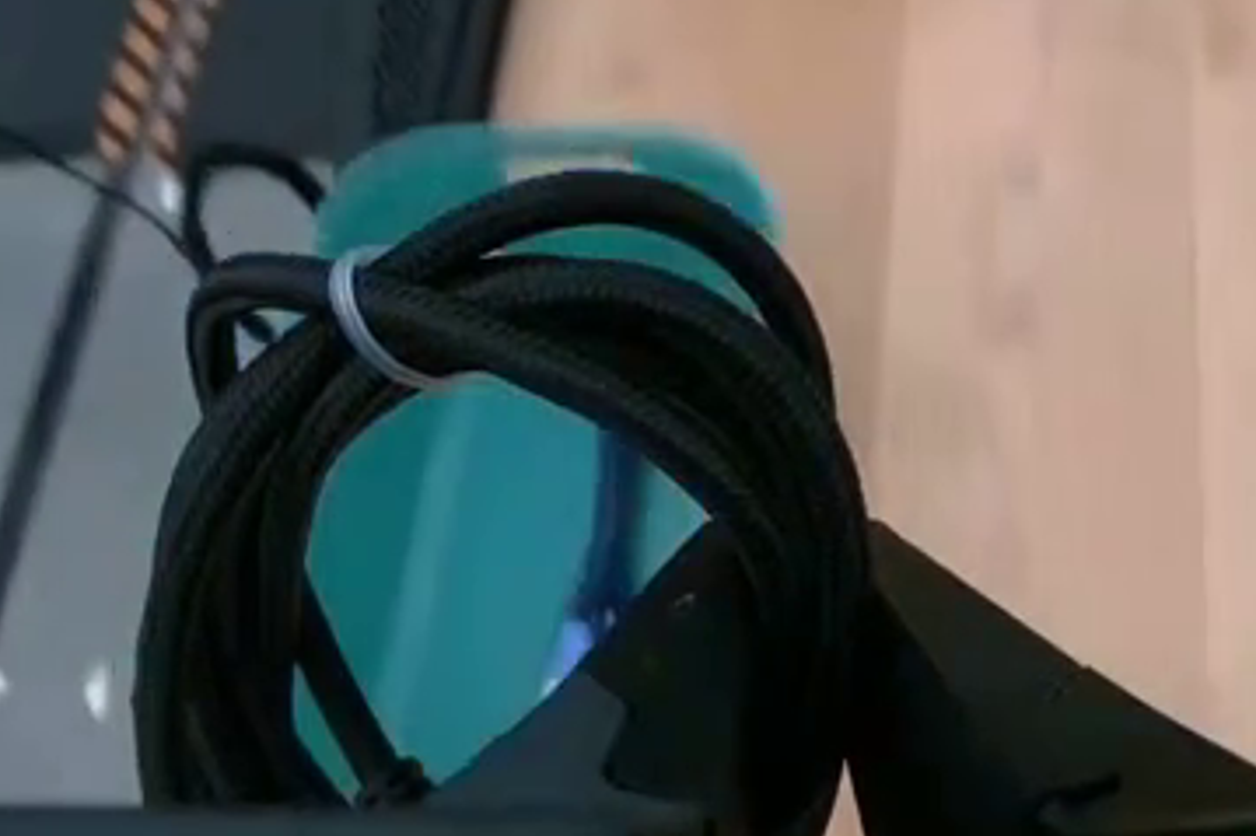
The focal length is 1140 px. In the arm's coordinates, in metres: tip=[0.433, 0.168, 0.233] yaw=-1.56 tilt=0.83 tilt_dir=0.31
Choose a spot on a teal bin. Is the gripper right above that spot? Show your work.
Teal bin: pixel (460, 487)
Going straight down, the gripper lands at: (789, 593)
Offset right in the picture ≈ -0.160 m
Offset up in the picture ≈ 0.105 m
Picture right, in the arm's axes = (cos(yaw), sin(yaw)) = (cos(-1.56), sin(-1.56)) = (0.011, -1.000)
Picture up, in the arm's axes = (-sin(yaw), cos(yaw)) = (1.000, 0.011)
Move = offset right × picture right + offset up × picture up = -0.160 × (0.011, -1.000) + 0.105 × (1.000, 0.011) = (0.103, 0.161) m
Target = tip + move = (0.433, 0.168) + (0.103, 0.161) = (0.536, 0.329) m
Length of the move = √(0.103² + 0.161²) = 0.191 m
Lined up (within 0.02 m)? 0.191 ≥ 0.02, so no
